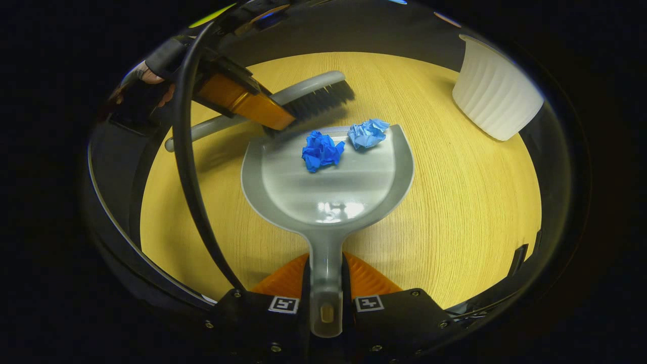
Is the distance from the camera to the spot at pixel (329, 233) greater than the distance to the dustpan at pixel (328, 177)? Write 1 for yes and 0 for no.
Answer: 0
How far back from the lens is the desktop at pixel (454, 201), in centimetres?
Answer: 16.3
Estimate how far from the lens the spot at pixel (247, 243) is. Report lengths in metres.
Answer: 0.185
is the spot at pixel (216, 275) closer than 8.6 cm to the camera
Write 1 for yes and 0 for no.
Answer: 0
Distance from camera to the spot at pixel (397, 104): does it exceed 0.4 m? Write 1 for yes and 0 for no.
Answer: 0
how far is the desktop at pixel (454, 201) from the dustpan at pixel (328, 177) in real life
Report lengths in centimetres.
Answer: 16.8
